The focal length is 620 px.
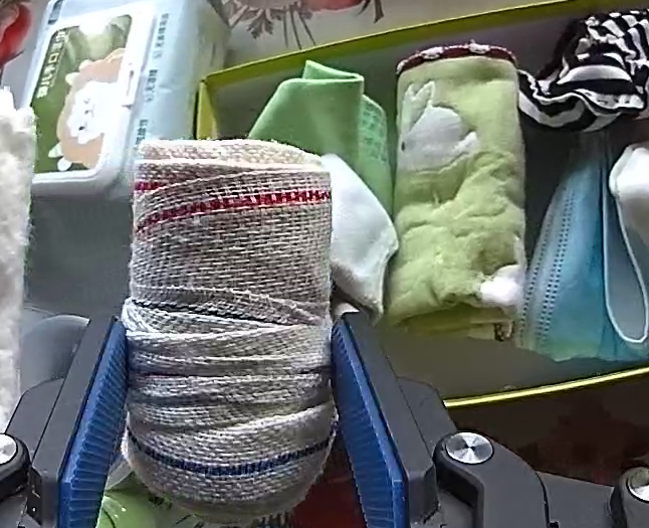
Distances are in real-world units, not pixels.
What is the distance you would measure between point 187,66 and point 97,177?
6.6cm

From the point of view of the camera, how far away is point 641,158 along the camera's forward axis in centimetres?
19.6

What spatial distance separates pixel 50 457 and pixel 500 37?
0.797 ft

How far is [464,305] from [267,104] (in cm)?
13.1

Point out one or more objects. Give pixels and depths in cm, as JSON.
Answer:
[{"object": "green rabbit cloth", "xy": [457, 192], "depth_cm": 22.7}, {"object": "blue face mask", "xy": [588, 273], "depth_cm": 21.2}]

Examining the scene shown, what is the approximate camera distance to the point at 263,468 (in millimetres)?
114

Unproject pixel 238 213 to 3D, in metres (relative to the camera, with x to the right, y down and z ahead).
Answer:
(-0.016, -0.009, 0.112)

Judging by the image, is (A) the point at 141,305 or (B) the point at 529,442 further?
(B) the point at 529,442

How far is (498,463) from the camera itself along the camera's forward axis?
0.083m

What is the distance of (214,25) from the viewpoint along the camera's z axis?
288mm

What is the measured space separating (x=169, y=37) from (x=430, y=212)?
13.5 cm

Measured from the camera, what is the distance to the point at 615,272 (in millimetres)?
207

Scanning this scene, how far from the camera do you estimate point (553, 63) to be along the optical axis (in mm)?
255

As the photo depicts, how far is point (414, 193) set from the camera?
0.782ft

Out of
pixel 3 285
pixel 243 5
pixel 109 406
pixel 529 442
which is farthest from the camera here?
pixel 243 5

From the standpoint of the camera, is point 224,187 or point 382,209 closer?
point 224,187

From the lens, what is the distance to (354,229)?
22.1cm

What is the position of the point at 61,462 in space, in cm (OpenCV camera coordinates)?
(-3.5, 2.8, 7.6)
